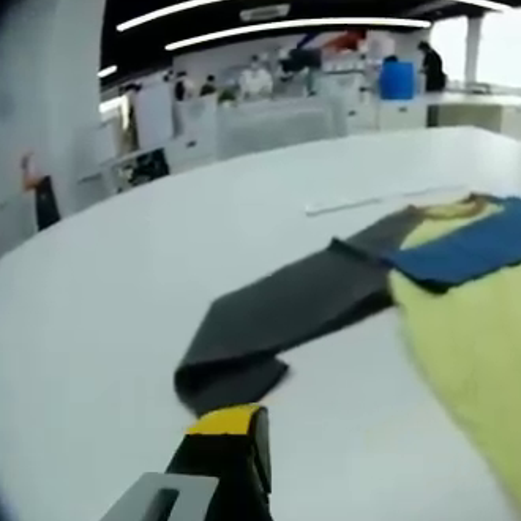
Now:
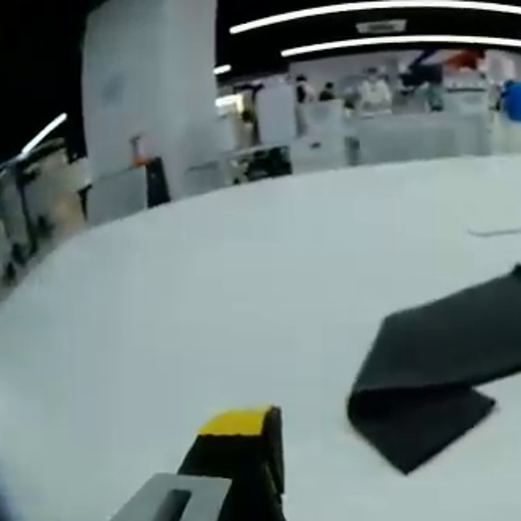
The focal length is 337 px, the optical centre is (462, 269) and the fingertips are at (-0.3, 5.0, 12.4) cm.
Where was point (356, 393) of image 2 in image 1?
[180, 370]
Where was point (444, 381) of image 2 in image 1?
[248, 351]
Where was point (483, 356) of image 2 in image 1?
[281, 326]
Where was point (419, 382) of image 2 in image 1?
[227, 355]
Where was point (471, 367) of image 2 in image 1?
[269, 337]
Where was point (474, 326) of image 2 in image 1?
[282, 299]
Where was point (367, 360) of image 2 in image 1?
[193, 340]
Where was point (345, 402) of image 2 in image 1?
[173, 378]
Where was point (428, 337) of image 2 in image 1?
[241, 314]
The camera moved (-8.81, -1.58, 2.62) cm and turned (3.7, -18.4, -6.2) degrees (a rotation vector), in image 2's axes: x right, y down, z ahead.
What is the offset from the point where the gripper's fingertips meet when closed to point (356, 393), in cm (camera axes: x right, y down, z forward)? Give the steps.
In image 1: (180, 370)
Lens distortion: too large to triangulate
Estimated depth: about 22.0 cm
Right of the camera: about -7.6 cm
Down from the camera: about 8.9 cm
From the fingertips = (right, down, depth) - fingertips = (-7.6, 8.9, 22.0) - (-0.3, 5.0, 12.4) = (-7.3, 3.9, 9.6) cm
If I closed now, would that point be between the fingertips? no
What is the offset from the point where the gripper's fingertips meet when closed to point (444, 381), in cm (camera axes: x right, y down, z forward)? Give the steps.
In image 1: (248, 351)
Lens distortion: too large to triangulate
Estimated depth: about 24.4 cm
Right of the camera: about -1.4 cm
Down from the camera: about 8.5 cm
From the fingertips = (right, down, depth) - fingertips = (-1.4, 8.5, 24.4) - (-0.3, 5.0, 12.4) = (-1.1, 3.5, 12.0) cm
If I closed now, would that point be between the fingertips? no
